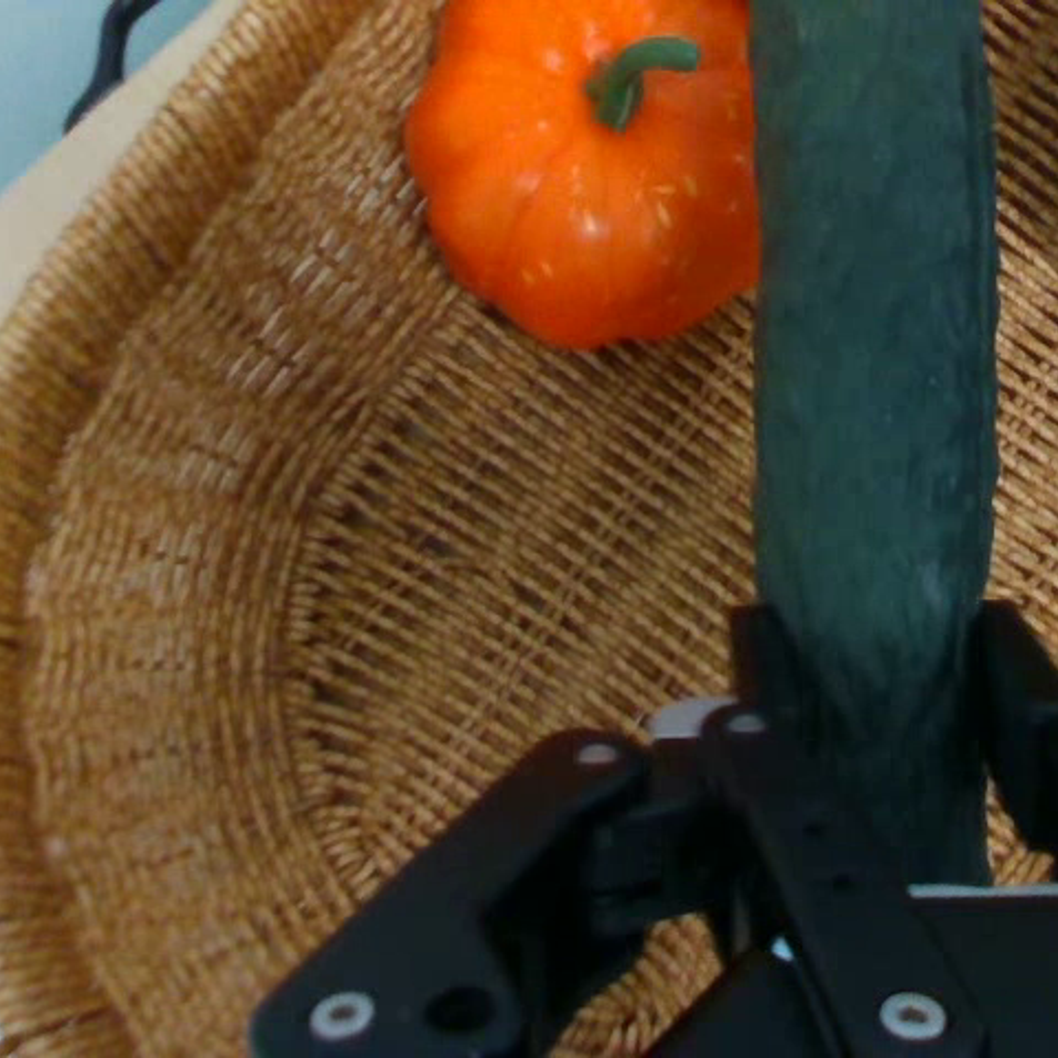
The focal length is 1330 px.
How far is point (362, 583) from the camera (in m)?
0.304
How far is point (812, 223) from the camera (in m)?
0.184
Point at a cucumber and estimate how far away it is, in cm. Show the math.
Position in the image: (873, 111)
Endpoints: (758, 442), (994, 441)
Size in the image = sqrt((994 - 758)^2 + (442 - 441)^2) = 236 px
Physical size: about 3.3 cm
Distance = focal length * physical size / size in the image = 1330 * 3.3 / 236 = 18.6 cm
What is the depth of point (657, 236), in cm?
27.1
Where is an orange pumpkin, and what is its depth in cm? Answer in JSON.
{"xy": [580, 131], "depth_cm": 27.0}
